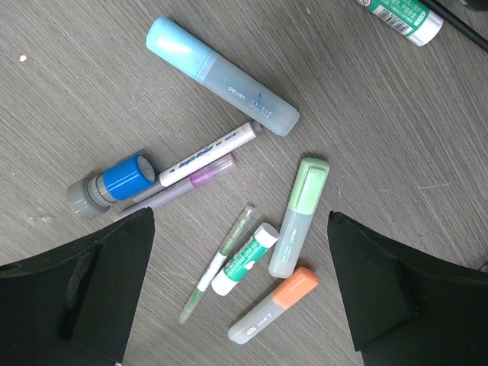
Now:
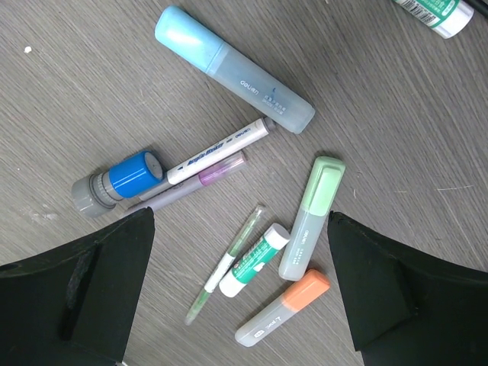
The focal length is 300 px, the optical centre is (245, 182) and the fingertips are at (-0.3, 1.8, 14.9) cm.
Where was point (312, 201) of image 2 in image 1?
[299, 200]
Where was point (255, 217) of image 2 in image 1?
[245, 217]
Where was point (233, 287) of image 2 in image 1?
[225, 285]
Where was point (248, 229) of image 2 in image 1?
[238, 229]
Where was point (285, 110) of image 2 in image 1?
[271, 114]
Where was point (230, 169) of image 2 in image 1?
[220, 171]
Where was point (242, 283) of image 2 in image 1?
[233, 281]
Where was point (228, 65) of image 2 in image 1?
[216, 72]
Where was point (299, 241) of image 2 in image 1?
[287, 239]
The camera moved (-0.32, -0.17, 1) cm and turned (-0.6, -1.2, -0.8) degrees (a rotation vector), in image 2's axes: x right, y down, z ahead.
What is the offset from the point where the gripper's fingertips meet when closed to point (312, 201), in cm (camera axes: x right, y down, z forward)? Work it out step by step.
Same point in image 1: (299, 200)
Lens distortion: small
With the camera's turn undone = (299, 200) rotated by (0.6, 1.2, 0.8) degrees = (305, 198)
Shift in x = 305 − 312 = -7 px, too small to triangulate
Depth ≈ 23.1 cm
Right of the camera = (x − centre x) × depth ÷ focal length = (312 − 245) × 23.1 ÷ 300 = 5.2 cm
Down from the camera = (y − centre y) × depth ÷ focal length = (201 − 182) × 23.1 ÷ 300 = 1.5 cm
Offset = (right, down, depth) − fingertips = (5.2, 1.5, 23.1) − (-0.3, 1.8, 14.9) = (5.5, -0.3, 8.2) cm
Between the fingers? no
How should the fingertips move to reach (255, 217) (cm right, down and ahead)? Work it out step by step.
Same point in image 1: (245, 217)
Lens distortion: small
With the camera's turn undone = (245, 217) rotated by (0.6, 1.2, 0.8) degrees = (251, 214)
Shift in x = 251 − 255 = -4 px, too small to triangulate
Depth ≈ 25.0 cm
Right of the camera = (x − centre x) × depth ÷ focal length = (255 − 245) × 25.0 ÷ 300 = 0.8 cm
Down from the camera = (y − centre y) × depth ÷ focal length = (217 − 182) × 25.0 ÷ 300 = 2.9 cm
Offset = (right, down, depth) − fingertips = (0.8, 2.9, 25.0) − (-0.3, 1.8, 14.9) = (1.1, 1.1, 10.1) cm
Between the fingers? no
